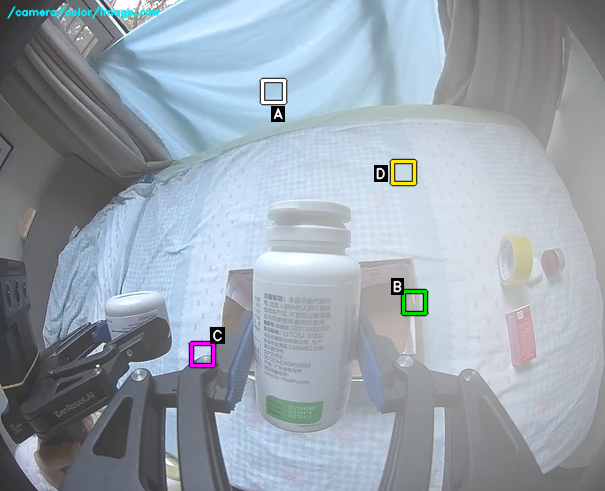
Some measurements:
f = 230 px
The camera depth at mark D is eighteen inches.
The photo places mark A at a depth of twenty-nine inches.
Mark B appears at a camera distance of eleven inches.
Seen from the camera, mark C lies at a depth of eighteen inches.
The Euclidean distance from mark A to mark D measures twenty-five inches.
